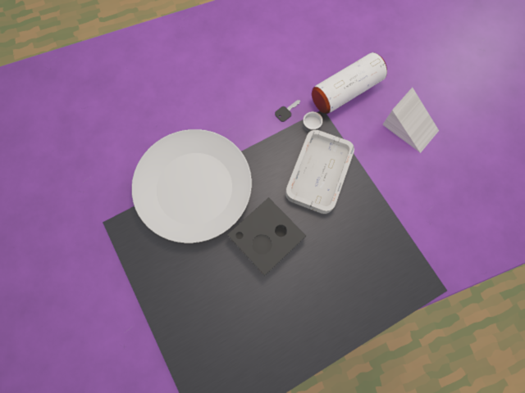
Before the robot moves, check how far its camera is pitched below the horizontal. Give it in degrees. 74 deg
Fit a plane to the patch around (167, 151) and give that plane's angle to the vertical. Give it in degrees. 57 deg
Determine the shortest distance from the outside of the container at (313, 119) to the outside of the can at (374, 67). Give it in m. 0.009 m
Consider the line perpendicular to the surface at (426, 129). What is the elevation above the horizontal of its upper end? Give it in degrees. 58 deg
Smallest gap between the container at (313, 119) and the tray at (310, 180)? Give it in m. 0.005 m
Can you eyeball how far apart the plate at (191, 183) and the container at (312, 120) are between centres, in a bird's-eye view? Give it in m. 0.239 m
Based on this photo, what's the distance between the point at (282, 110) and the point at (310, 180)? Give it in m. 0.144 m
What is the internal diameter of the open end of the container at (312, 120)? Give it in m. 0.030 m
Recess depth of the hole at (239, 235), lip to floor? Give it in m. 0.006 m
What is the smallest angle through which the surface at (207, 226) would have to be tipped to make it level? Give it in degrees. 31 deg
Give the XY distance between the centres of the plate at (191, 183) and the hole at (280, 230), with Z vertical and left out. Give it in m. 0.165 m
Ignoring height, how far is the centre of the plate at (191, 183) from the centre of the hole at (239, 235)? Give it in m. 0.117 m
